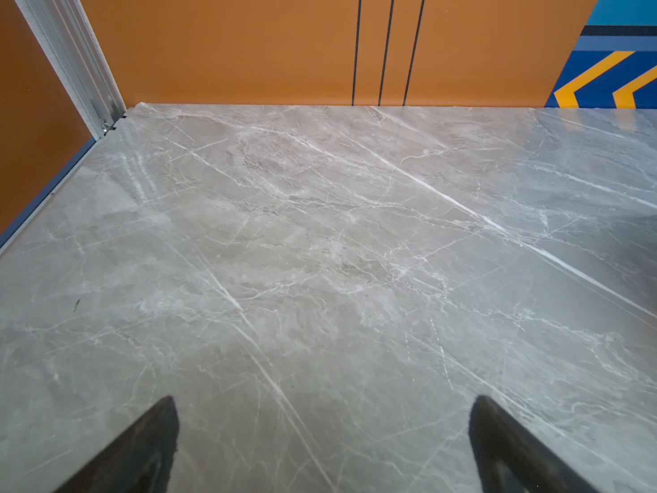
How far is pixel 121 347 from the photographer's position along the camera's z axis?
181mm

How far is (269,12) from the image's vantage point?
1.155ft

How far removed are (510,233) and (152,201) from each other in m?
0.309

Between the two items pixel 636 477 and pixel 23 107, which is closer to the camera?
pixel 636 477

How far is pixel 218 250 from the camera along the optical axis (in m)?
0.231

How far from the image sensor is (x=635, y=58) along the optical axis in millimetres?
392

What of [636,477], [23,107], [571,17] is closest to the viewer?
[636,477]

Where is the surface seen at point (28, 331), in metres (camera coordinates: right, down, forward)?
(-0.186, 0.049, 0.186)

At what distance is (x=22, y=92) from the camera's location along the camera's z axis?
0.312 metres

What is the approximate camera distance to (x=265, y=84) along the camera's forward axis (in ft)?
1.329

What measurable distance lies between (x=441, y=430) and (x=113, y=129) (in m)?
0.431

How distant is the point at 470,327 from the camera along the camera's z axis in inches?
7.66

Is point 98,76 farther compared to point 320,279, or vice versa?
point 98,76

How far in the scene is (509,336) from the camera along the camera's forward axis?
191 mm

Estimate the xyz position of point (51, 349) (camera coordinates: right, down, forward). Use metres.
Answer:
(-0.165, 0.057, 0.179)

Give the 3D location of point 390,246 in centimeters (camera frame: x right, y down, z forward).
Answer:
(4.9, 0.0, 23.8)

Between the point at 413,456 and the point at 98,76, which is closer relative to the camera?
the point at 413,456

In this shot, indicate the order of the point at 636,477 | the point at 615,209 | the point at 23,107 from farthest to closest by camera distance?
the point at 23,107, the point at 615,209, the point at 636,477

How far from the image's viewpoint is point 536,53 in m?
0.385

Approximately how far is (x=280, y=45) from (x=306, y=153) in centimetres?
15.9

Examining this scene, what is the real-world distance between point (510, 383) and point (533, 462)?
0.392 ft

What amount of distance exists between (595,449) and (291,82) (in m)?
0.435

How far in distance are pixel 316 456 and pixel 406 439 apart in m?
0.046
